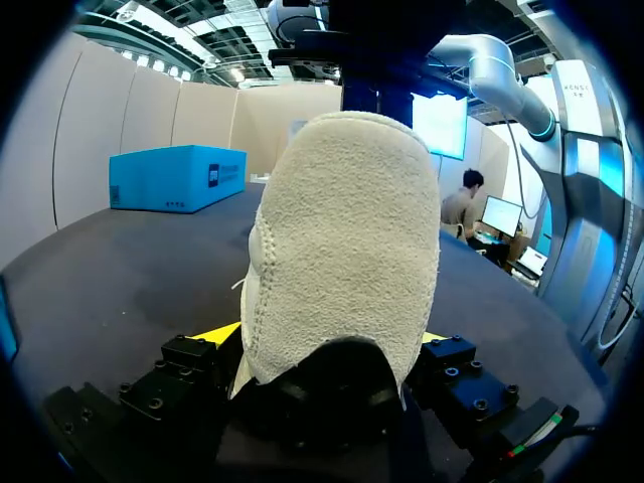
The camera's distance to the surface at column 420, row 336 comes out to 6.4 centimetres.
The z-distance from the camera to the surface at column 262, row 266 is 6.4 centimetres.
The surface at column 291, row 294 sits 6.2 centimetres from the camera.
